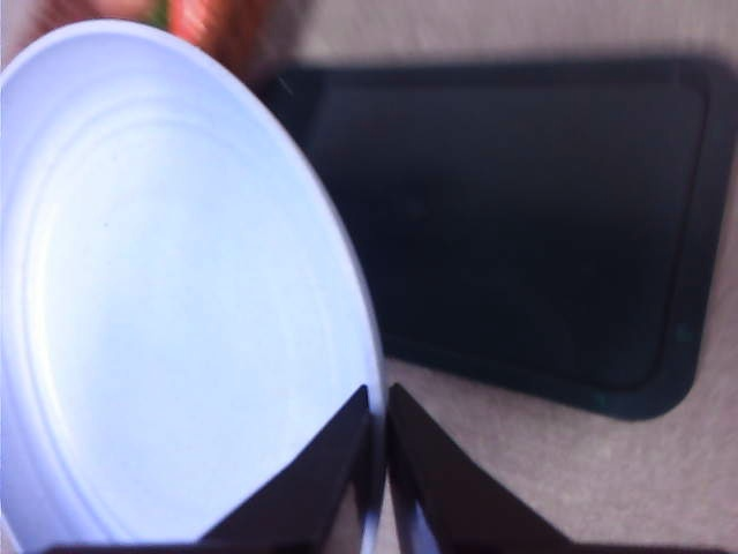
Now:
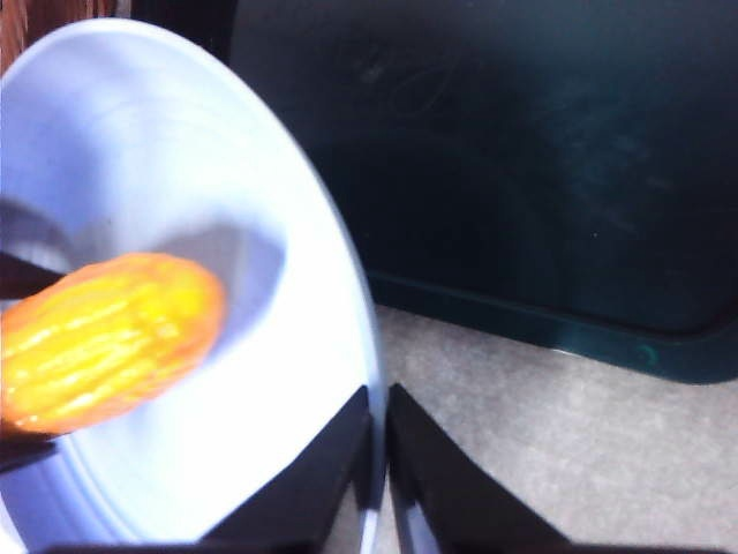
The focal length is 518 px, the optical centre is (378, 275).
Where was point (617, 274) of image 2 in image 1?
[578, 347]
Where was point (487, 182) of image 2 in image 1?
[493, 283]
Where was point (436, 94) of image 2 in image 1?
[460, 223]
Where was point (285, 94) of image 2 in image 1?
[349, 212]
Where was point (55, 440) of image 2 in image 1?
hidden
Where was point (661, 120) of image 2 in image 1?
[604, 253]
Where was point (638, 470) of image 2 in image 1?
[593, 488]
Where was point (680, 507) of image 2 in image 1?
[622, 515]
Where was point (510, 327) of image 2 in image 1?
[505, 382]
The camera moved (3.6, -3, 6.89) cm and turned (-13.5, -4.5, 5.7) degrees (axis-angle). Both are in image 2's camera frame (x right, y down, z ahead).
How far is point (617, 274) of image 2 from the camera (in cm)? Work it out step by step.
In image 1: (578, 347)
Lens distortion: small
Corrected for the turn = (578, 347) rotated by (13.5, 4.5, -5.7) degrees = (627, 202)
Parallax in y = 202 − 274 = -72 px
Pixels from centre = 202 − 275 = -73 px
Depth = (focal length × move down − pixels from centre × move ahead) / parallax = (518 × (-3) − (-73) × 6.89) / (-72) = (-1554 − (-502.97)) / (-72) = -1051.03 / (-72) = 14.6 cm
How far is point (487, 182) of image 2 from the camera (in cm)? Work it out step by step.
In image 1: (493, 283)
Lens distortion: small
Corrected for the turn = (493, 283) rotated by (13.5, 4.5, -5.7) degrees = (534, 144)
Parallax in x = 534 − 487 = 47 px
Pixels from centre = 534 − 378 = 156 px
Depth = (focal length × move right − pixels from centre × move ahead) / parallax = (518 × 3.6 − 156 × 6.89) / 47 = (1864.8 − 1074.84) / 47 = 789.96 / 47 = 16.8 cm
